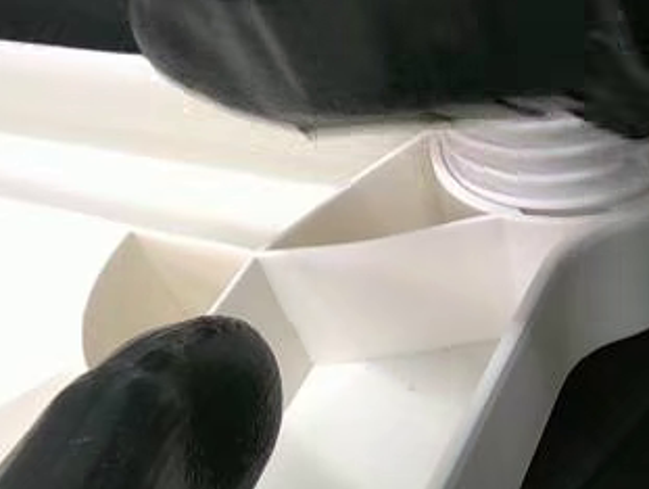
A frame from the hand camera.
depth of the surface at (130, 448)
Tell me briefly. About 2.8 inches from the camera.
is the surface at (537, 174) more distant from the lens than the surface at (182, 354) yes
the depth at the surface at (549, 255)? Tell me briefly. 6.0 inches.
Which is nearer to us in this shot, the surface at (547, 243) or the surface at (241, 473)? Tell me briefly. Closer: the surface at (241, 473)
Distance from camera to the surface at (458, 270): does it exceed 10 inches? no
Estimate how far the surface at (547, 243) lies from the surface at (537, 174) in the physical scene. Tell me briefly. Best guess: 0.6 inches.
